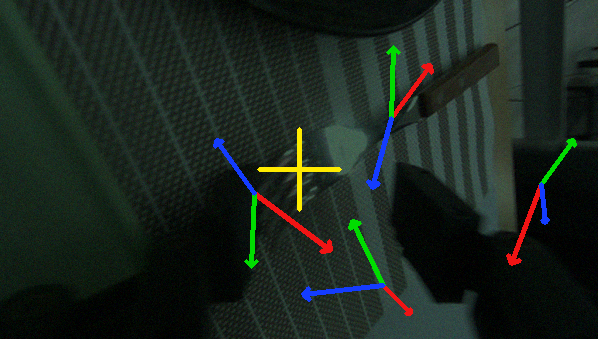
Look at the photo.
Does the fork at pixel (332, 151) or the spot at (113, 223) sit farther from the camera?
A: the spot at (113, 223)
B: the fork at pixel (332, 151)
B
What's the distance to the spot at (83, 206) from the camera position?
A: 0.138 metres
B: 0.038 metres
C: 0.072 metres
C
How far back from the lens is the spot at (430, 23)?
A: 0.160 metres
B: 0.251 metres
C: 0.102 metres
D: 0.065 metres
A
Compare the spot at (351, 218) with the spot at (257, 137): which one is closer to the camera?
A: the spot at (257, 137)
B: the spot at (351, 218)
A
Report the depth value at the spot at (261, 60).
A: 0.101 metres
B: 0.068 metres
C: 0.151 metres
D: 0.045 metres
A
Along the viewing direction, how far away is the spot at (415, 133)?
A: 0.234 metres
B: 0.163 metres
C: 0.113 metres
B
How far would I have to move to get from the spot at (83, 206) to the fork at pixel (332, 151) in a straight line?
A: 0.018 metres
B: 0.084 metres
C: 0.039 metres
B
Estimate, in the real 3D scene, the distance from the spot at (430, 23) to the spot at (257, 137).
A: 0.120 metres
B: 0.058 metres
A
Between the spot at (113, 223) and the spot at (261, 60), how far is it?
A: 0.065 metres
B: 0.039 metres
A
